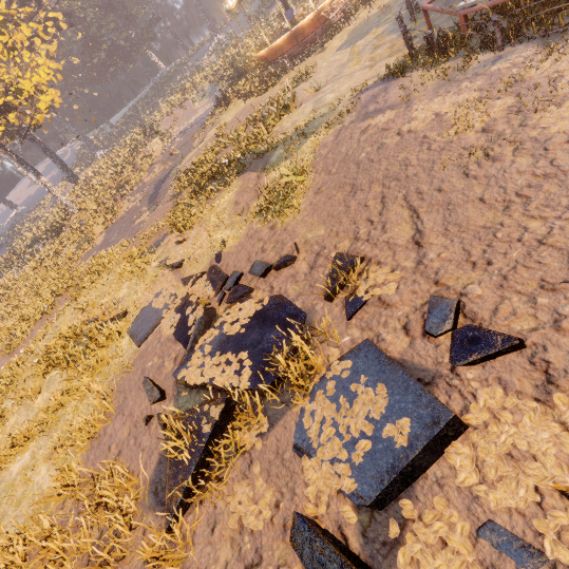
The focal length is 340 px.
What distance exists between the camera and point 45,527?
5.98m

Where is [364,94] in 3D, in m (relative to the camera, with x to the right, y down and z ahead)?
(2.49, -5.94, 10.24)

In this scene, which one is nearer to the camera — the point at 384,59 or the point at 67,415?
the point at 67,415

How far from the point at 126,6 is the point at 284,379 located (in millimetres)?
66779

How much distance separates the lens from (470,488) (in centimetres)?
328

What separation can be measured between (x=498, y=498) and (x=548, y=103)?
586cm

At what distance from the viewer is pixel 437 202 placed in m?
5.73

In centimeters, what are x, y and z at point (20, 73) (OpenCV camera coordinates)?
(-1762, -1415, 2158)

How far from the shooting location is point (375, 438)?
3.91m

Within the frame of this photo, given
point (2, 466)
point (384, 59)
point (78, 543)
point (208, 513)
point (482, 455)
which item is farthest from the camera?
point (384, 59)

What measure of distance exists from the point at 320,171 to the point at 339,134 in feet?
4.80

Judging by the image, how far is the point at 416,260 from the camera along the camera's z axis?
17.7ft

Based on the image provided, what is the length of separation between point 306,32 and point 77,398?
83.5ft

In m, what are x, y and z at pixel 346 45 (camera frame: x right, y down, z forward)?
(3.12, -12.03, 16.41)

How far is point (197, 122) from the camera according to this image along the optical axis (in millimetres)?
32248

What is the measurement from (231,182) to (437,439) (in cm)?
1102

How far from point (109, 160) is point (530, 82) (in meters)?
41.4

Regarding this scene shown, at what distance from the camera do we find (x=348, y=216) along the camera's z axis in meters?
7.17

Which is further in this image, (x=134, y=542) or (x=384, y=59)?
(x=384, y=59)

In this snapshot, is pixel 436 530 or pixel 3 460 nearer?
pixel 436 530

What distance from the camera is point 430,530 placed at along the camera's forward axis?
322 cm

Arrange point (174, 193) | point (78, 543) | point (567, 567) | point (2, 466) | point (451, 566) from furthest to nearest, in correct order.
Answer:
point (174, 193) → point (2, 466) → point (78, 543) → point (451, 566) → point (567, 567)

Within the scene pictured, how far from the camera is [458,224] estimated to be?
534 centimetres
